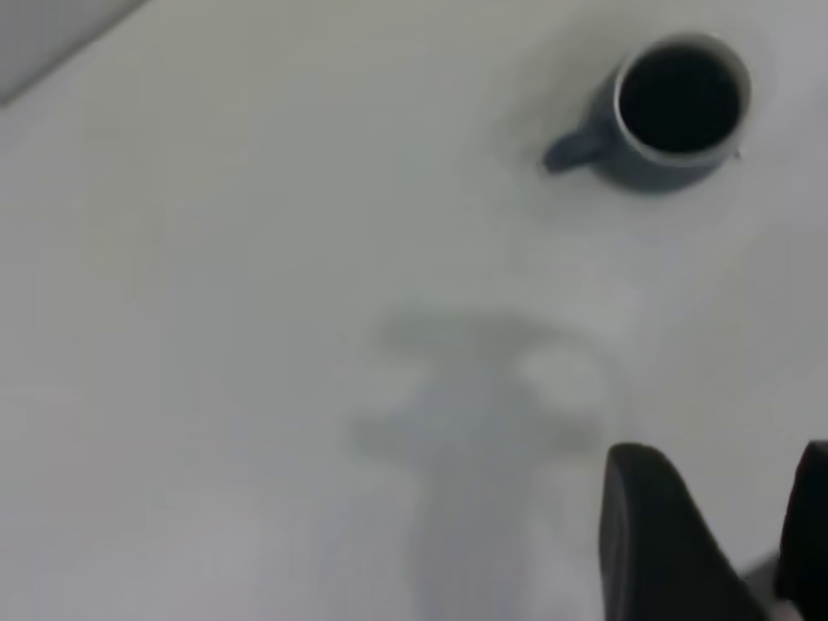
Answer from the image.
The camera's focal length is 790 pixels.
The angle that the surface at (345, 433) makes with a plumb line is 90°.
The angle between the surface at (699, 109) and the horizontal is 62°.
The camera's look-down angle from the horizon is 83°.
